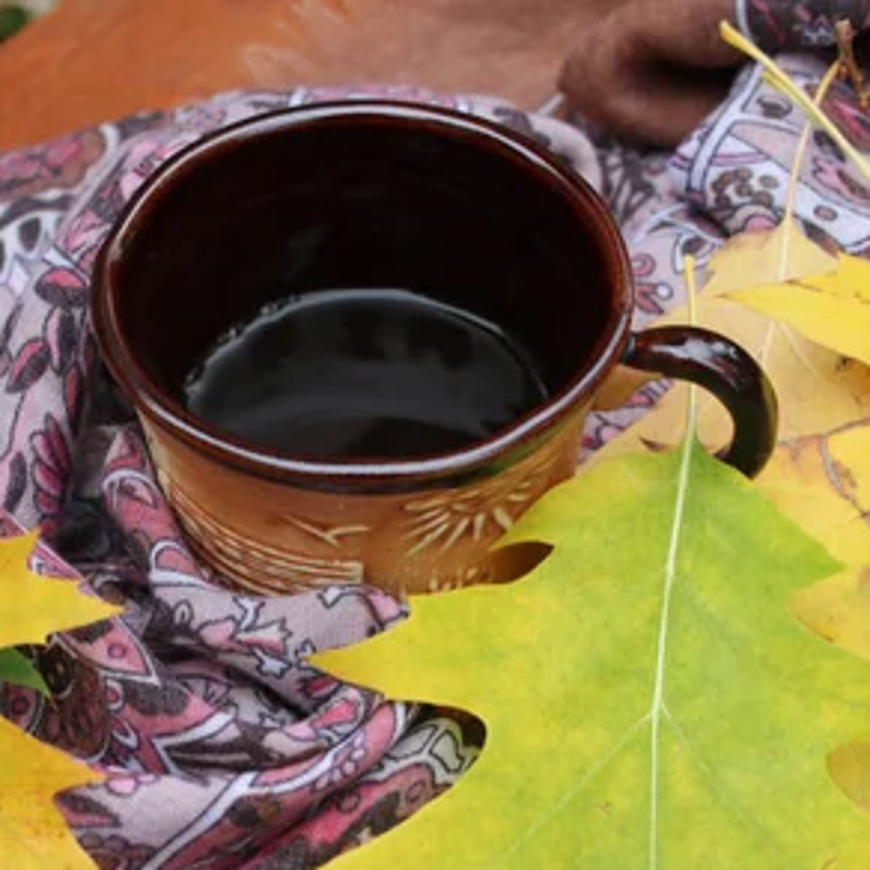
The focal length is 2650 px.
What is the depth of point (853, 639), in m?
0.455
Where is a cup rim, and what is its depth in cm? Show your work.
Position in the image: (359, 469)
Endpoints: (96, 326), (627, 278)
Size in the image = sqrt((627 - 96)^2 + (326 - 278)^2) = 533 px
Actual size: about 9.1 cm
Distance from the camera = focal length * actual size / size in the image = 2650 * 9.1 / 533 = 45.2 cm
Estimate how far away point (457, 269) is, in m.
0.508
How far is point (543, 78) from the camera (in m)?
0.645
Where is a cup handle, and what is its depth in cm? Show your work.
Position in the image: (719, 382)
Endpoints: (648, 329), (776, 442)
Size in the image = sqrt((776 - 648)^2 + (442 - 329)^2) = 171 px
Actual size: about 2.9 cm
Distance from the camera = focal length * actual size / size in the image = 2650 * 2.9 / 171 = 44.9 cm
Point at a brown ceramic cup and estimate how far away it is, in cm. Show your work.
Position in the image: (379, 239)
Endpoints: (93, 317), (755, 364)
Size in the image = sqrt((755 - 93)^2 + (364 - 317)^2) = 664 px
Actual size: about 12.1 cm
Distance from the camera = focal length * actual size / size in the image = 2650 * 12.1 / 664 = 48.3 cm
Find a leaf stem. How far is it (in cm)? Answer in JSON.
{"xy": [862, 165], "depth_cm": 50.6}
